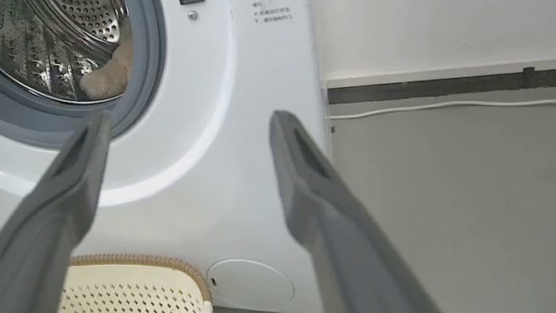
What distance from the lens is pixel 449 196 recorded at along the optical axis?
0.761 meters

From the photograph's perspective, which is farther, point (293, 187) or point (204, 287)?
point (204, 287)

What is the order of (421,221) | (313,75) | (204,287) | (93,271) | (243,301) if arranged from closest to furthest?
(313,75), (204,287), (93,271), (243,301), (421,221)

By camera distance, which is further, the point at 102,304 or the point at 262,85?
the point at 102,304

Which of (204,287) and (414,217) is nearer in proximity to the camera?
(204,287)

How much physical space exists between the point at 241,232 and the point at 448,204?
1.341 ft

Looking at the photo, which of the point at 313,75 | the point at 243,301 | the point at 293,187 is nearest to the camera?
the point at 293,187

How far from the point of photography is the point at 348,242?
0.081 metres

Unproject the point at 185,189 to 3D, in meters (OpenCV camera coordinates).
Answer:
(-0.103, 0.037, 0.449)

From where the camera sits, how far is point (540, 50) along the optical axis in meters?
0.885

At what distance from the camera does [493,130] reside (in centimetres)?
86.7

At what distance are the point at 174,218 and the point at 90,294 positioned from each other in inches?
8.15

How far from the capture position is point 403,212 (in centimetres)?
75.0

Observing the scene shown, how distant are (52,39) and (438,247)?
2.299ft

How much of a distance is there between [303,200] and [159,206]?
41.2 centimetres

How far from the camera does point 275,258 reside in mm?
514

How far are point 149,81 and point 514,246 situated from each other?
580mm

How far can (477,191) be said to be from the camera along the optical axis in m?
0.766

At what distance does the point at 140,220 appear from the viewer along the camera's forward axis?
494 millimetres

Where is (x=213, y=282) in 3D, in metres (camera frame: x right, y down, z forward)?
(-0.090, 0.169, 0.565)

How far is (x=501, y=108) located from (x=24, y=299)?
3.216ft

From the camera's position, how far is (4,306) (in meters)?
0.056

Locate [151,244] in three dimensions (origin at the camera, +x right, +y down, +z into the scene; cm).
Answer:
(-16.6, 11.6, 52.3)
